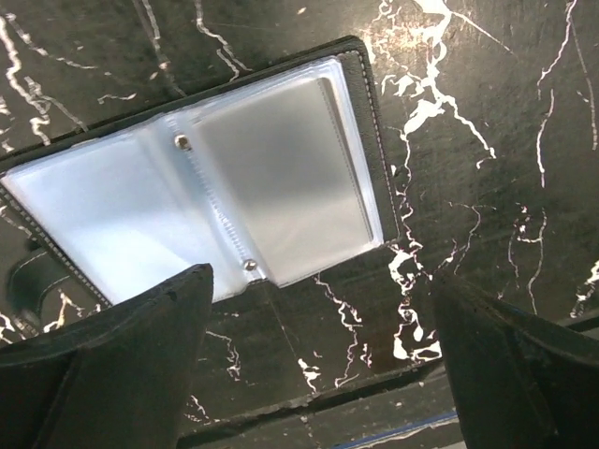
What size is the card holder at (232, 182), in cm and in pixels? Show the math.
Physical size ~ 15.3 cm
Edge pixels: (54, 254), (379, 140)
Apparent size = sqrt((379 - 54)**2 + (254 - 140)**2) = 344 px
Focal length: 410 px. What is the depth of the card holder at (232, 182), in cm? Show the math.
Depth = focal length * physical size / apparent size = 410 * 15.3 / 344 = 18.2 cm
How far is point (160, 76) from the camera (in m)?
0.150
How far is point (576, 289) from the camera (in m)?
0.274
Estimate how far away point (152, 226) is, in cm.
17.8
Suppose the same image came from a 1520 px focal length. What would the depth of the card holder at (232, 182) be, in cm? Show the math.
Depth = focal length * physical size / apparent size = 1520 * 15.3 / 344 = 67.6 cm
